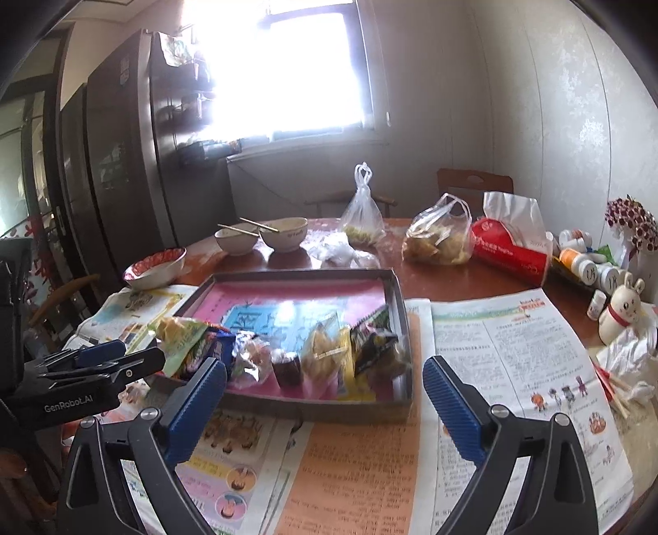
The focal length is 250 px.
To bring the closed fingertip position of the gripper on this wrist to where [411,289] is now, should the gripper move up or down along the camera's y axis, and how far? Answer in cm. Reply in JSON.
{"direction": "up", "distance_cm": 3.4}

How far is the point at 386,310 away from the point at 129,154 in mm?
1089

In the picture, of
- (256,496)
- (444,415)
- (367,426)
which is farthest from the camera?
(367,426)

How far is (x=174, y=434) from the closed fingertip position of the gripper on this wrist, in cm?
8.6

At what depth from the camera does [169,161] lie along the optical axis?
31.90 inches

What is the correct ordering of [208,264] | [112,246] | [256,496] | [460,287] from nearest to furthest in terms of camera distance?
[256,496] → [460,287] → [208,264] → [112,246]

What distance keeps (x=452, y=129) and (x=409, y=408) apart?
1396 millimetres

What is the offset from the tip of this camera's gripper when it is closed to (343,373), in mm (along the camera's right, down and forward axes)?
(14, 39, 85)

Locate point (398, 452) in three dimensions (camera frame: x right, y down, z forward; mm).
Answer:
(60, 137, 173)

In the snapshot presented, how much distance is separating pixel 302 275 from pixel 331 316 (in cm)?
15.8

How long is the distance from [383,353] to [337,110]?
139.6cm

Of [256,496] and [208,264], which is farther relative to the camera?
[208,264]

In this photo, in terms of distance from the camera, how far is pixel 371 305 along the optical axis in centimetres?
33.4

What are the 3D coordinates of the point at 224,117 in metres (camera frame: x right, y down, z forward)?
(-0.556, -0.940, 1.072)

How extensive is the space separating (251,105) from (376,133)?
74.5cm

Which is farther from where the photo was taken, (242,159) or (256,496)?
(242,159)

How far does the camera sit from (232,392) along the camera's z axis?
19.6cm

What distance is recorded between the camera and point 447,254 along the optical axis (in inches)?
16.91

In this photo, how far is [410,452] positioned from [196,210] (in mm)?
1221

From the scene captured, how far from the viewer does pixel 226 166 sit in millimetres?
1246

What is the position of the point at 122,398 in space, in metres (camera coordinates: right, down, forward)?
(-0.259, 0.140, 0.220)

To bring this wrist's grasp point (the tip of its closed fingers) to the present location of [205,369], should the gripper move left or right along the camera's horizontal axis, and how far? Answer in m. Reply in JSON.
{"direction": "left", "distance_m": 0.052}

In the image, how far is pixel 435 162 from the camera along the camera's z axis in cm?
114.0

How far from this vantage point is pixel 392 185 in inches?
49.06

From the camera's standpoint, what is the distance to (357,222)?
0.549m

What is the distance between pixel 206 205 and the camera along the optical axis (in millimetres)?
1113
